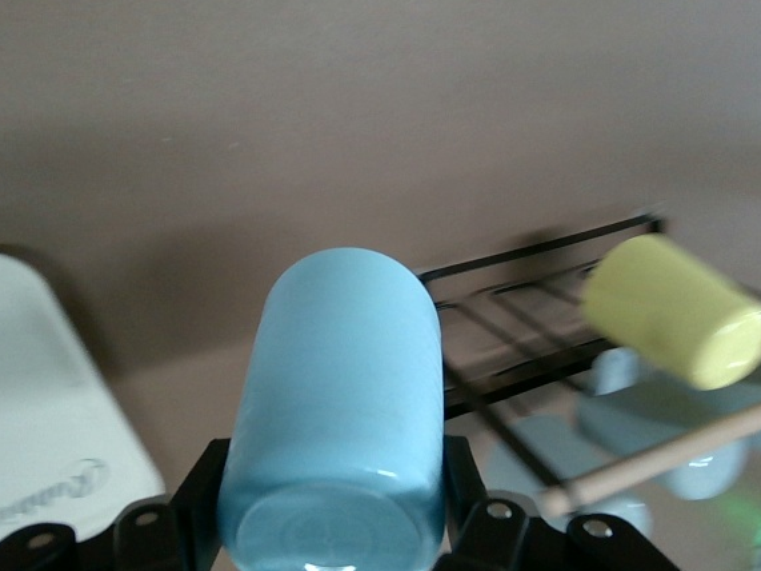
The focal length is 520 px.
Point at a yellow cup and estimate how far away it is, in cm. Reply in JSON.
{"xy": [653, 299], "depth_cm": 31.4}
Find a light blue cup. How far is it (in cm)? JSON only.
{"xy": [331, 492], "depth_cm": 11.4}
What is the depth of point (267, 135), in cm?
32.2
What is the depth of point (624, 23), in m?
0.383
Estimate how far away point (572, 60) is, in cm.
37.8
